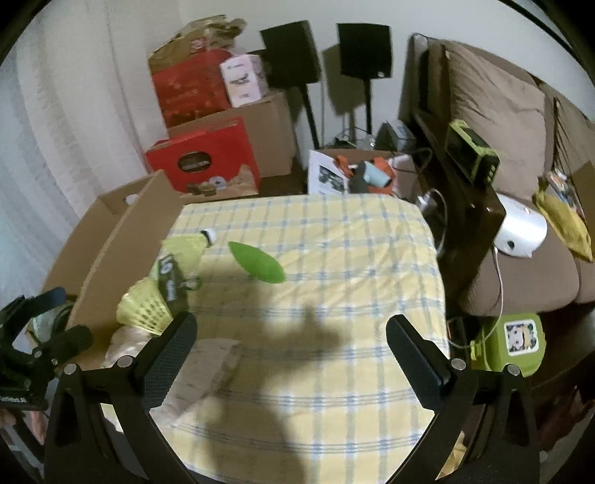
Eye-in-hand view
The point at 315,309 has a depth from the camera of 9.3 inches.
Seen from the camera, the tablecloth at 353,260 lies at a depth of 10.6 inches.
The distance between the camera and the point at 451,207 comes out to 16.2 inches.
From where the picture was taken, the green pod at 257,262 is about 11.4 inches away.
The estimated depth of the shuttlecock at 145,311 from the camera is 8.0 inches.
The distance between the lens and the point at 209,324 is 9.6 inches.
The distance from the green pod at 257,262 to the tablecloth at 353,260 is 4.8 inches.
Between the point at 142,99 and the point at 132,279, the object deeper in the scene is the point at 142,99.
